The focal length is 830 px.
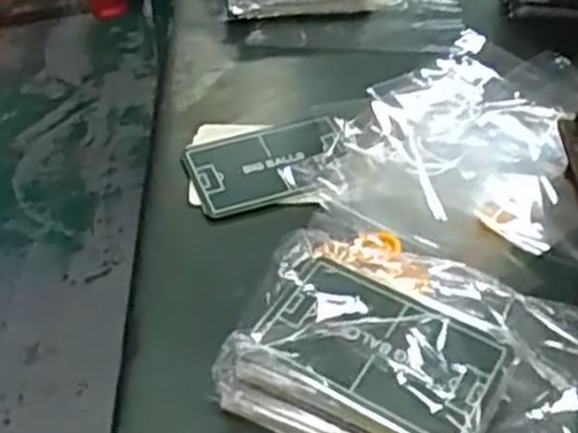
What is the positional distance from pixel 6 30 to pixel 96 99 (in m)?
0.398

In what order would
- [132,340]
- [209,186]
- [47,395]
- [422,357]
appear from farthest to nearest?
[47,395]
[209,186]
[132,340]
[422,357]

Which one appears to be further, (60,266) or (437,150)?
(60,266)

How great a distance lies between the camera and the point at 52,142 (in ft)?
5.325

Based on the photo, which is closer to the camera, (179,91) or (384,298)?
(384,298)

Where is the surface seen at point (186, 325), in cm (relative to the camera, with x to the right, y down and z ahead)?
(-4.3, 4.6, 35.2)

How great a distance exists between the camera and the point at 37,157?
1585 mm

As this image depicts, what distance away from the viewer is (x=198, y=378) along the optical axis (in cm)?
32.2

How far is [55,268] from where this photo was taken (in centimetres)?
139.4

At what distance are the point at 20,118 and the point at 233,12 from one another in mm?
1299

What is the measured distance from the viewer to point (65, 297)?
1.342m

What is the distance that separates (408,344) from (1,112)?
1.542 meters

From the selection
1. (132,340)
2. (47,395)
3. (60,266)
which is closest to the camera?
(132,340)

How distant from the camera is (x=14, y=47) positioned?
6.209 feet

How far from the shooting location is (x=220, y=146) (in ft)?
1.406

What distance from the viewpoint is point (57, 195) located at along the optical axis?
150.5 cm

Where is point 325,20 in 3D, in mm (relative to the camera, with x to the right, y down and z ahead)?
(23, -124, 519)

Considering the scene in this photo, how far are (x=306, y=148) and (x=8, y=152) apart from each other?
1318 mm

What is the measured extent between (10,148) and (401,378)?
1451 mm

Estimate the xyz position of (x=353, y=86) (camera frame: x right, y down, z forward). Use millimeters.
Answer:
(36, -72, 456)

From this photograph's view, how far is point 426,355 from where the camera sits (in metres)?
0.310

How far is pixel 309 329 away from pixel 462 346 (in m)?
0.057

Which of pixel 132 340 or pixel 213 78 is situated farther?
pixel 213 78
